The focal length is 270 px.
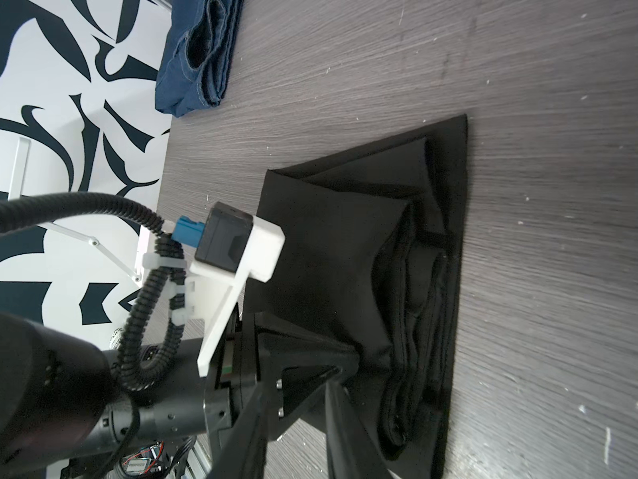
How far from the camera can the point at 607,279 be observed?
151mm

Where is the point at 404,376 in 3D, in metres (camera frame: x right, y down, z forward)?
(0.060, 0.091, 0.194)

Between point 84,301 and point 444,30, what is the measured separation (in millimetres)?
807

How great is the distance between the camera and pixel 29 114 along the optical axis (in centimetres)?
47.7

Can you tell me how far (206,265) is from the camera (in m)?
0.142

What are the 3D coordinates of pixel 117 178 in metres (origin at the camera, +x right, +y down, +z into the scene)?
(-0.474, -0.133, 0.600)

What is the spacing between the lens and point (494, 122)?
192 millimetres

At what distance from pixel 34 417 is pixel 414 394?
8.09 inches

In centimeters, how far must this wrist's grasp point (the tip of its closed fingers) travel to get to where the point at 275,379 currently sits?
7.3

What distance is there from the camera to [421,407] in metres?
0.193

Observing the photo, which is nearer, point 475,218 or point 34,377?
point 34,377

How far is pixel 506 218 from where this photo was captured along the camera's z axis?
182 mm

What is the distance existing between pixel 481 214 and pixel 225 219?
0.168m

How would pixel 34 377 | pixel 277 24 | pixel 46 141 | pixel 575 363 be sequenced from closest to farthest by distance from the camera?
pixel 34 377 < pixel 575 363 < pixel 277 24 < pixel 46 141

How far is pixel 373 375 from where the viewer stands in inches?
7.80

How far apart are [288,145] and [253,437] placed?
30.8cm

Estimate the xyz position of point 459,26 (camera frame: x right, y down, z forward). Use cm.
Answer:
(10.7, -15.3, 21.5)

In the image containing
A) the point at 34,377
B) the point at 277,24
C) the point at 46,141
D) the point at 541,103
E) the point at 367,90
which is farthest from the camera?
the point at 46,141

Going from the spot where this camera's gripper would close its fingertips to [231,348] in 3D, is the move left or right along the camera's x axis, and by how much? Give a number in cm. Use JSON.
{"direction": "left", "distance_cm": 5.2}

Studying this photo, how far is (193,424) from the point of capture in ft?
0.504

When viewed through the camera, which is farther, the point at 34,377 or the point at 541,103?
the point at 541,103

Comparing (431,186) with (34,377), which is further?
(431,186)

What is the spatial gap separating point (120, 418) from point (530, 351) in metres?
0.236

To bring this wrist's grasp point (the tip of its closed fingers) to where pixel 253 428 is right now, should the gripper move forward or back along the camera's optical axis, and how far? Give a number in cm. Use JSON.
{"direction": "back", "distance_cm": 2.1}

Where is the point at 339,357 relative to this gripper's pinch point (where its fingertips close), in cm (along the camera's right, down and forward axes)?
(1.9, 2.5, 9.2)

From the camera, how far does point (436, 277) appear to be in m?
0.195

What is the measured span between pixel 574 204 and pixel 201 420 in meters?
0.245
